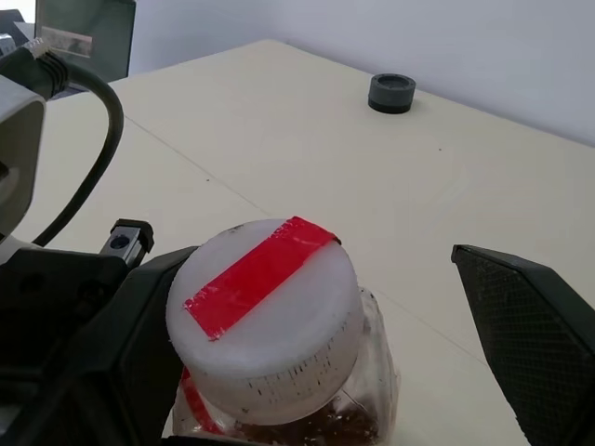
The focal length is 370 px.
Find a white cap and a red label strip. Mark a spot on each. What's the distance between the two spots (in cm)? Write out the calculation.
White cap: at (280, 364), depth ≈ 6.4 cm
Red label strip: at (226, 299), depth ≈ 7.1 cm
Gap across the image ≈ 1.4 cm
Depth gap = 7.1 - 6.4 = 0.7 cm
Straight-line distance = sqrt(gap across the image^2 + depth gap^2) = sqrt(1.4^2 + 0.7^2) = 1.6 cm
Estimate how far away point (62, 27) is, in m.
0.872
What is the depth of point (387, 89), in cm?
50.2
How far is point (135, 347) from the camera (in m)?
0.062
